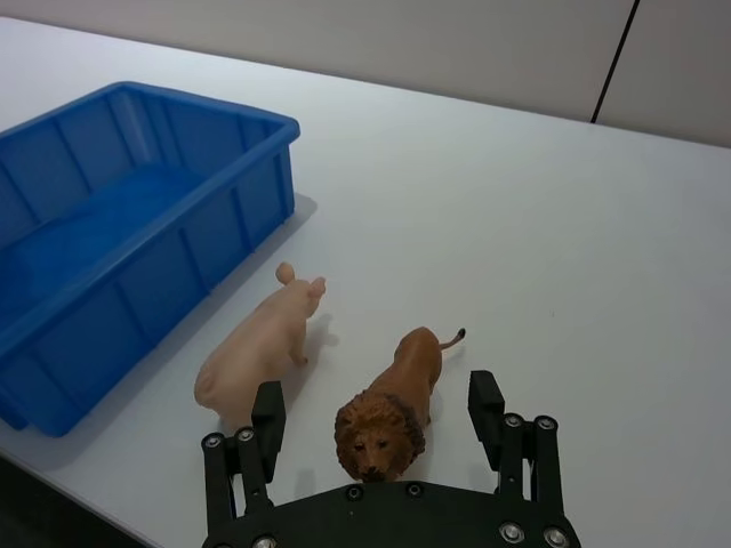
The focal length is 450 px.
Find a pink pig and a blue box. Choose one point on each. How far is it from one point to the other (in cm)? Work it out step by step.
Pink pig: at (257, 355), depth ≈ 20.8 cm
Blue box: at (69, 309), depth ≈ 19.4 cm
Gap across the image ≈ 8.2 cm
Depth gap = 20.8 − 19.4 = 1.4 cm
Total distance = √(gap across the image² + depth gap²) = √(8.2² + 1.4²) = 8.3 cm
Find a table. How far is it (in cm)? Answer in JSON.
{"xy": [514, 228], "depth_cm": 34.3}
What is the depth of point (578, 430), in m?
0.225
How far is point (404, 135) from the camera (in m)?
0.453
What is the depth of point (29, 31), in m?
0.686
